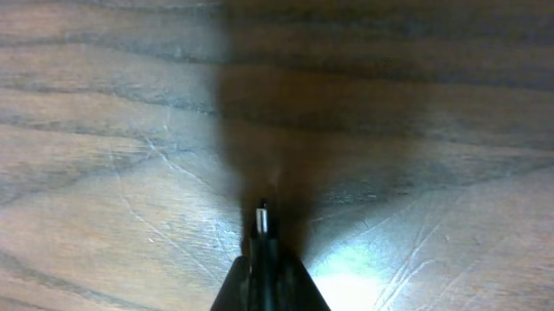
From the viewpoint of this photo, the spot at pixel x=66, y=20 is 7 centimetres away.
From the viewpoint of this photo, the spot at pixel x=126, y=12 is 6 centimetres away.
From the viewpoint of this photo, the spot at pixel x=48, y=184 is 9 centimetres away.
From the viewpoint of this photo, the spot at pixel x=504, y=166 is 7 centimetres away.
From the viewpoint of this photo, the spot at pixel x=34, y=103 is 8 centimetres away.
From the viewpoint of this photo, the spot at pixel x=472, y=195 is 7 centimetres away.
